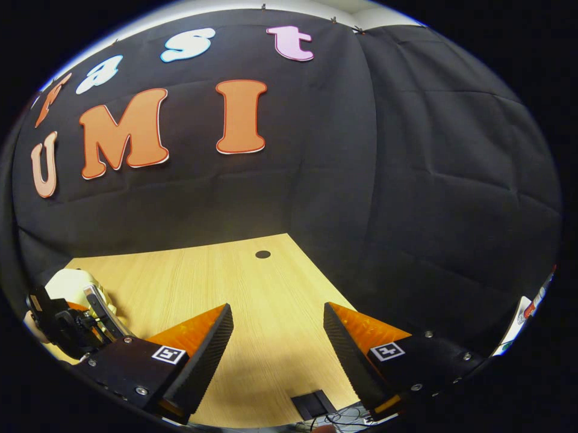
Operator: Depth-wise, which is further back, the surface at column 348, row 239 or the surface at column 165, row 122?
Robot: The surface at column 348, row 239 is farther.
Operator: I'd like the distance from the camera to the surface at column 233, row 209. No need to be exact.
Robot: That's 68 cm.
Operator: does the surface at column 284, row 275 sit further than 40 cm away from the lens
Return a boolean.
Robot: true
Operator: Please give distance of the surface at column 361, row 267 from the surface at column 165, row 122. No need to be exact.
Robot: approx 96 cm
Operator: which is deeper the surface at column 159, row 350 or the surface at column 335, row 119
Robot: The surface at column 335, row 119, I'd say.
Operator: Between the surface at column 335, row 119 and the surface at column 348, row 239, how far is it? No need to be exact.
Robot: Roughly 55 cm in a straight line.
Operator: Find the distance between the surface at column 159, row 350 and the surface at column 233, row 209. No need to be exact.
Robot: It's about 65 cm.
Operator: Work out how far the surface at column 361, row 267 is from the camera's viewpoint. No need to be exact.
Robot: 77 cm or so.
